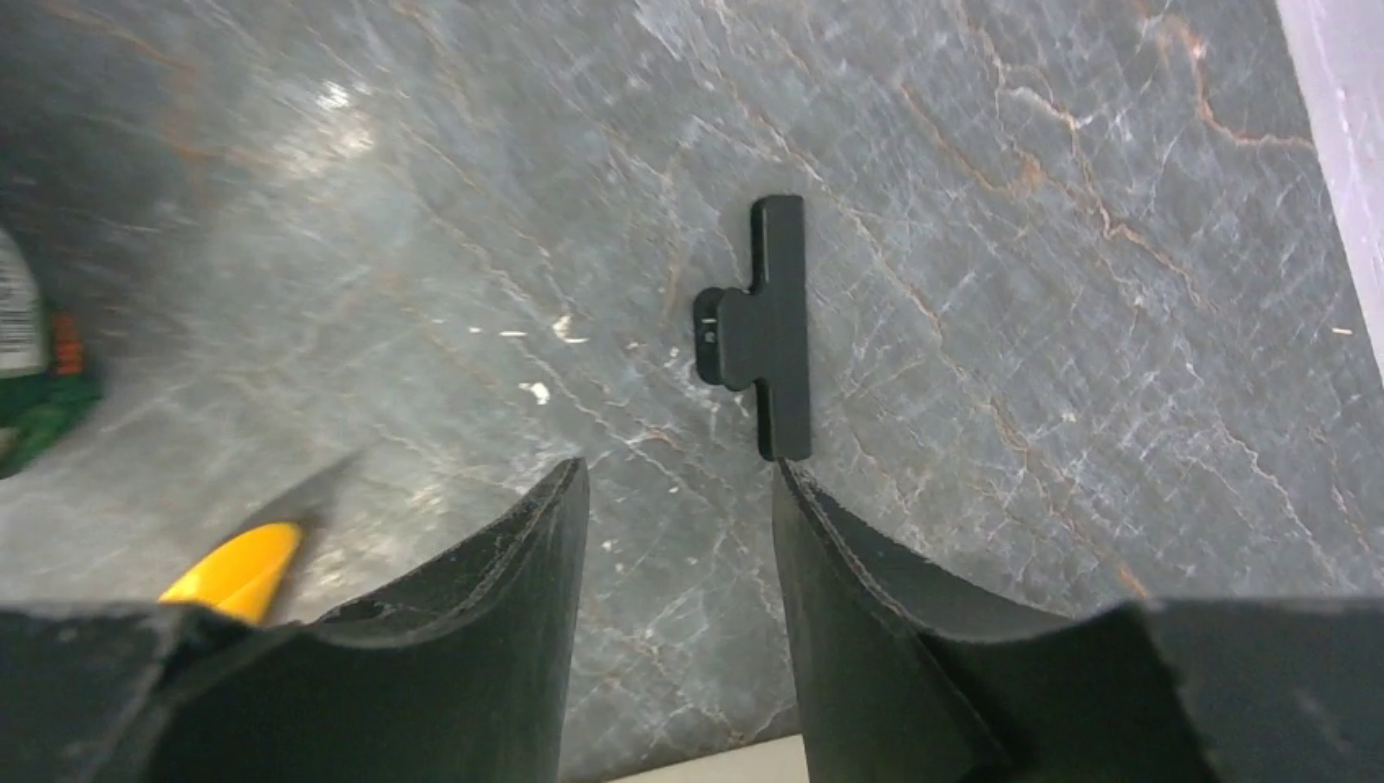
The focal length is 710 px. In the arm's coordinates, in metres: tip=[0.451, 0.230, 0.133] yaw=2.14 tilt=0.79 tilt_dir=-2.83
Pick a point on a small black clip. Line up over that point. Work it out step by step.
Small black clip: at (746, 325)
Going straight down, the gripper lands at: (603, 402)
Offset right in the picture ≈ 0.049 m
Offset up in the picture ≈ 0.028 m
Picture right, in the arm's axes = (cos(yaw), sin(yaw)) = (cos(2.14), sin(2.14)) = (-0.539, 0.842)
Picture up, in the arm's axes = (-sin(yaw), cos(yaw)) = (-0.842, -0.539)
Move = offset right * picture right + offset up * picture up = 0.049 * (-0.539, 0.842) + 0.028 * (-0.842, -0.539) = (-0.050, 0.026) m
Goal = tip + move = (0.451, 0.230) + (-0.050, 0.026) = (0.401, 0.256) m
Length of the move = sqrt((-0.050)^2 + 0.026^2) = 0.056 m
Lined up already (within 0.02 m)? 0.056 >= 0.02, so no
